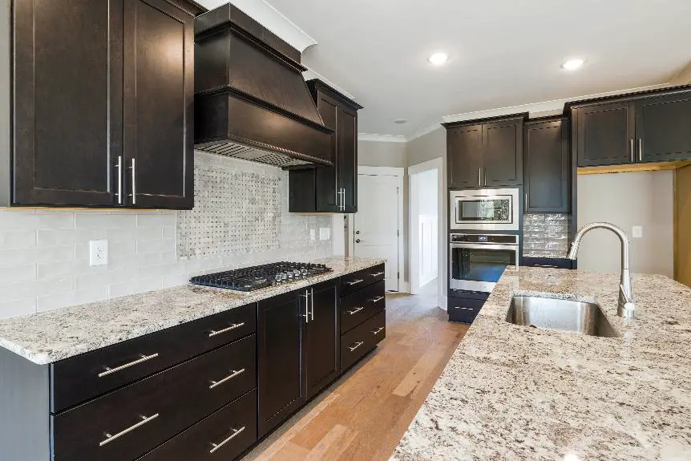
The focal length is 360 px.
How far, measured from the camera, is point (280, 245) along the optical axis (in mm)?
3102

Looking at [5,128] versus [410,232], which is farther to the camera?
[410,232]

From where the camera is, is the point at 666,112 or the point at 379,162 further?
the point at 379,162

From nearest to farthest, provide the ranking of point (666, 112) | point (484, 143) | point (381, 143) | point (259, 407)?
1. point (259, 407)
2. point (666, 112)
3. point (484, 143)
4. point (381, 143)

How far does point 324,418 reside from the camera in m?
2.35

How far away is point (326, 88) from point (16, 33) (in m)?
2.16

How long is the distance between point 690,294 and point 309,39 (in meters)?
2.73

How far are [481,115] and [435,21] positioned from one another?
7.73 feet

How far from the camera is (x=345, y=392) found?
2707mm

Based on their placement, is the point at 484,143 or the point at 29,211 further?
the point at 484,143

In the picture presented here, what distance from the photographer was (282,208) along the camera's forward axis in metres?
3.12

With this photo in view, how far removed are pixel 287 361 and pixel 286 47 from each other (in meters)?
2.03

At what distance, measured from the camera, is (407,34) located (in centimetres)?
263

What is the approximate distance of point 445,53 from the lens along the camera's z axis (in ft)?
9.63

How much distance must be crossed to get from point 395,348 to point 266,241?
1.69 m

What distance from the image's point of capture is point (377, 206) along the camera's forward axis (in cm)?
589

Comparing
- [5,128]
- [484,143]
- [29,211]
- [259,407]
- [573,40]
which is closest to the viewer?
[5,128]

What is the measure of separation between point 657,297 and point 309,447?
75.3 inches

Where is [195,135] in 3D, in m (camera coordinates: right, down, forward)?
(-0.84, -0.53, 2.03)

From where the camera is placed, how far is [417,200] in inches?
233

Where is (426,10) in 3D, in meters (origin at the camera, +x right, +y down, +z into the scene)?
(0.52, -1.41, 2.32)

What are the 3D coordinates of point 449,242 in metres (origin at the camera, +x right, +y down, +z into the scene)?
(1.26, 0.15, 4.44)

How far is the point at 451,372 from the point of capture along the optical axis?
891 mm
